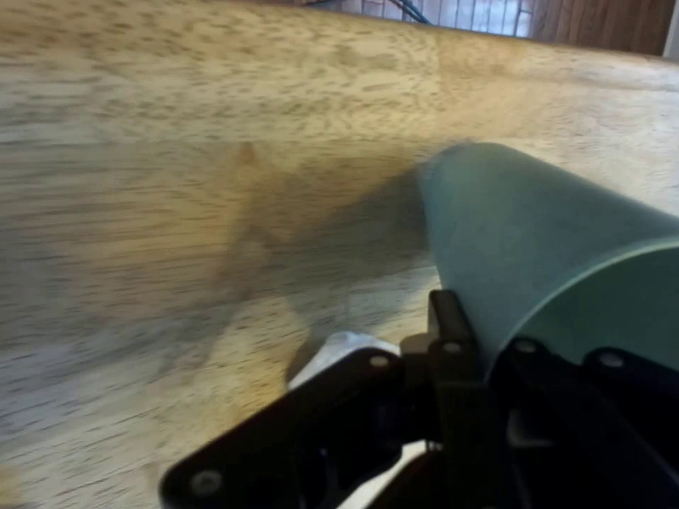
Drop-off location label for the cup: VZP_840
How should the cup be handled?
Grip it gently but firmly and keep it level so it doesn't tip or spill.
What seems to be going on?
A black gripper seems to be grasping or moving a green cup on a wooden table.
Depth of the surface at (273, 320) minus depth of the cup at (532, 220)?
7.6 centimetres
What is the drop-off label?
The drop-off label is VZP_840.
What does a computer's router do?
Directs data between networks
At what distance from the camera does the surface at (641, 83) appear?
30.9 centimetres
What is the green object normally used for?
It looks like a cup, which is normally used for holding drinks.
